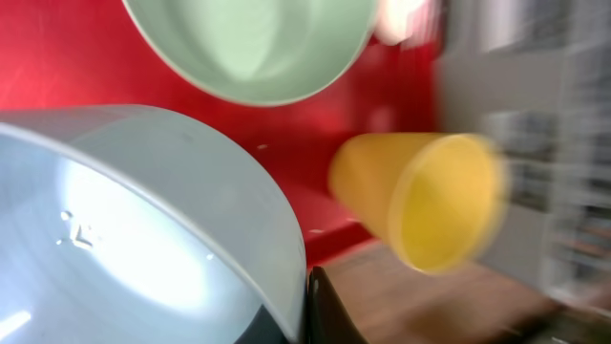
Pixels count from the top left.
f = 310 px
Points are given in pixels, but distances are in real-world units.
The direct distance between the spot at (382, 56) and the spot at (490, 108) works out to 8.0 cm.
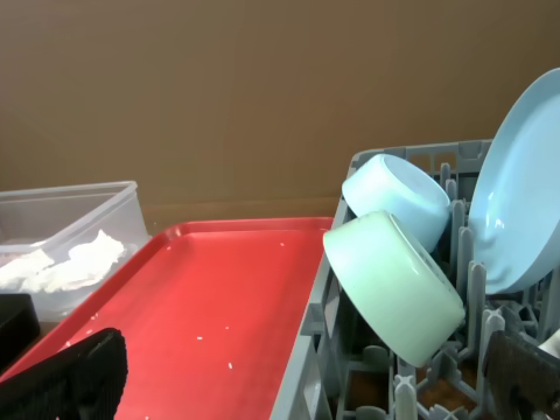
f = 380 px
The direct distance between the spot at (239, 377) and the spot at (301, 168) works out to 39.4 cm.
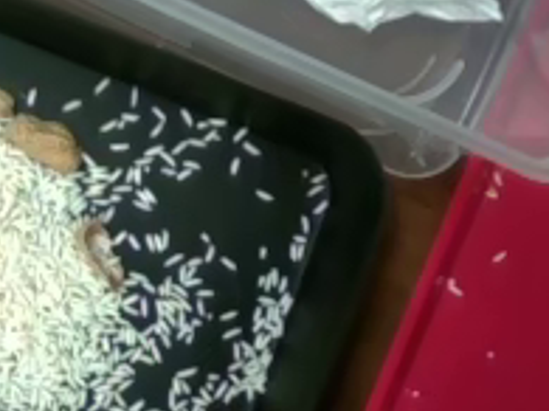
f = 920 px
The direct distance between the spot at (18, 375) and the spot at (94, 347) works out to 2.6 cm.
